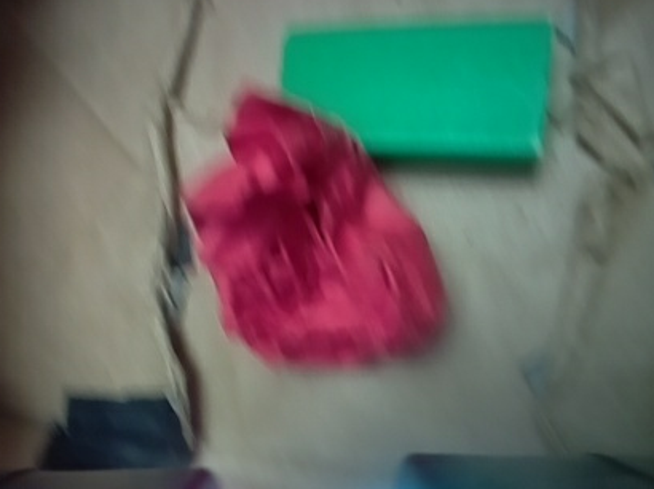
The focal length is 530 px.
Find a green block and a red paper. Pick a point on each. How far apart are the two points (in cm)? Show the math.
Green block: pixel (426, 88), depth ≈ 11.6 cm
Red paper: pixel (316, 258), depth ≈ 11.6 cm
Gap in the image plane ≈ 4.6 cm
Depth gap = 11.6 − 11.6 = 0.0 cm
Distance = √(gap in the image plane² + depth gap²) = √(4.6² + 0.0²) = 4.6 cm
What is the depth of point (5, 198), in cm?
17.3
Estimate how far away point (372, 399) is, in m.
0.136
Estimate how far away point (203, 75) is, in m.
0.146
